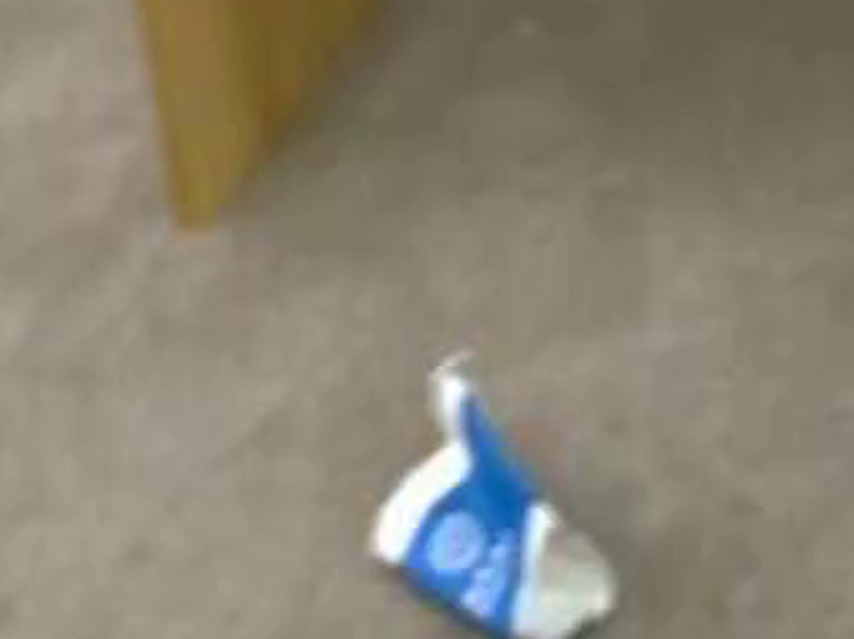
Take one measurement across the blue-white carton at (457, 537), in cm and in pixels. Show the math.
Real size: about 7.6 cm
Opposite edges: (402, 576), (534, 484)
Apparent size = sqrt((534 - 402)^2 + (576 - 484)^2) = 161 px
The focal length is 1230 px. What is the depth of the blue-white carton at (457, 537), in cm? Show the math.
Distance from the camera = focal length * real size / apparent size = 1230 * 7.6 / 161 = 58.1 cm
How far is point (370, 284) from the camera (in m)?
0.84
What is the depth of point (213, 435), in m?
0.75
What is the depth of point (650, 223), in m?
0.83
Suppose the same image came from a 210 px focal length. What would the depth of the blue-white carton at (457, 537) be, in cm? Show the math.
Distance from the camera = focal length * real size / apparent size = 210 * 7.6 / 161 = 9.9 cm
